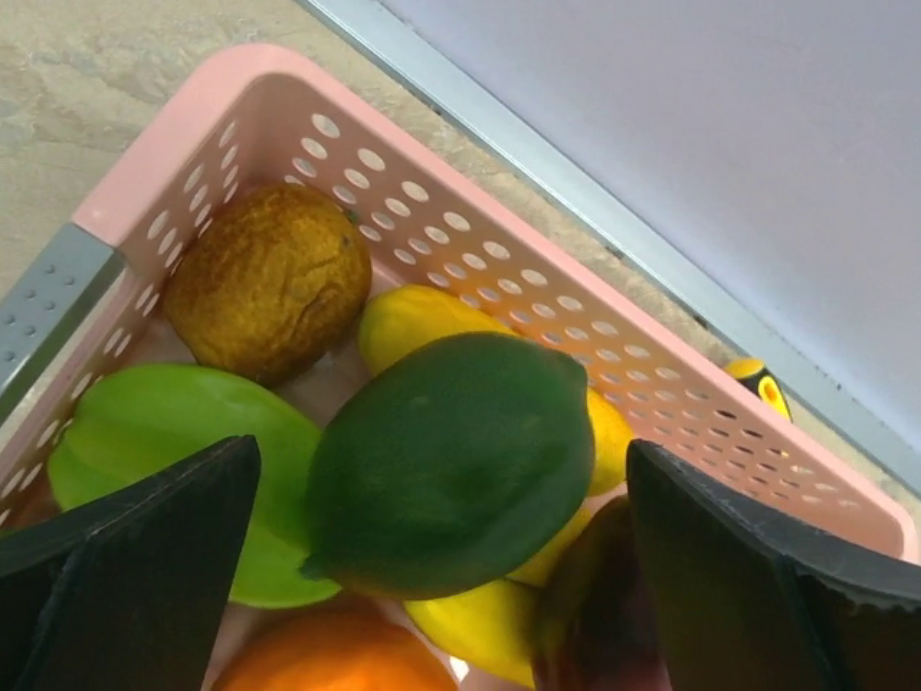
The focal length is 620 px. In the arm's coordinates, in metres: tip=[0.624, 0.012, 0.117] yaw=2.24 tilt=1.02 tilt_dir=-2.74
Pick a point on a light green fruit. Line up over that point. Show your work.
Light green fruit: pixel (170, 432)
Going straight down, the gripper lands at: (439, 452)
Gap right in the image ≈ -0.060 m
Gap up in the image ≈ 0.004 m
Image right, in the arm's axes = (cos(yaw), sin(yaw)) = (cos(2.24), sin(2.24)) = (-0.620, 0.784)
Image up, in the arm's axes = (-sin(yaw), cos(yaw)) = (-0.784, -0.620)
Move = gap right × image right + gap up × image up = -0.060 × (-0.620, 0.784) + 0.004 × (-0.784, -0.620) = (0.034, -0.050) m
Goal = tip + move = (0.624, 0.012) + (0.034, -0.050) = (0.658, -0.038) m
Distance to move = √(0.034² + (-0.050)²) = 0.060 m
Lined up to begin with (within 0.02 m)? 0.060 ≥ 0.02, so no
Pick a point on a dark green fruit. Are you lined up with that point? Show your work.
Dark green fruit: pixel (458, 432)
Going straight down, the gripper lands at: (439, 452)
Gap right in the image ≈ 0.004 m
Gap up in the image ≈ 0.005 m
Image right, in the arm's axes = (cos(yaw), sin(yaw)) = (cos(2.24), sin(2.24)) = (-0.620, 0.784)
Image up, in the arm's axes = (-sin(yaw), cos(yaw)) = (-0.784, -0.620)
Move = gap right × image right + gap up × image up = 0.004 × (-0.620, 0.784) + 0.005 × (-0.784, -0.620) = (-0.006, 0.000) m
Goal = tip + move = (0.624, 0.012) + (-0.006, 0.000) = (0.618, 0.012) m
Distance to move = √((-0.006)² + 0.000²) = 0.006 m
Lined up (within 0.02 m)? 0.006 < 0.02, so yes
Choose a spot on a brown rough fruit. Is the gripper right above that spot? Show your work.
Brown rough fruit: pixel (271, 281)
Going straight down, the gripper lands at: (439, 452)
Gap right in the image ≈ -0.036 m
Gap up in the image ≈ 0.049 m
Image right, in the arm's axes = (cos(yaw), sin(yaw)) = (cos(2.24), sin(2.24)) = (-0.620, 0.784)
Image up, in the arm's axes = (-sin(yaw), cos(yaw)) = (-0.784, -0.620)
Move = gap right × image right + gap up × image up = -0.036 × (-0.620, 0.784) + 0.049 × (-0.784, -0.620) = (-0.016, -0.059) m
Goal = tip + move = (0.624, 0.012) + (-0.016, -0.059) = (0.608, -0.047) m
Distance to move = √((-0.016)² + (-0.059)²) = 0.061 m
Lined up (within 0.02 m)? 0.061 ≥ 0.02, so no
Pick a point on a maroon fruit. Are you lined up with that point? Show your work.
Maroon fruit: pixel (587, 605)
Going straight down, the gripper lands at: (439, 452)
Gap right in the image ≈ 0.054 m
Gap up in the image ≈ -0.045 m
Image right, in the arm's axes = (cos(yaw), sin(yaw)) = (cos(2.24), sin(2.24)) = (-0.620, 0.784)
Image up, in the arm's axes = (-sin(yaw), cos(yaw)) = (-0.784, -0.620)
Move = gap right × image right + gap up × image up = 0.054 × (-0.620, 0.784) + (-0.045) × (-0.784, -0.620) = (0.002, 0.070) m
Goal = tip + move = (0.624, 0.012) + (0.002, 0.070) = (0.626, 0.082) m
Distance to move = √(0.002² + 0.070²) = 0.070 m
Lined up (within 0.02 m)? 0.070 ≥ 0.02, so no
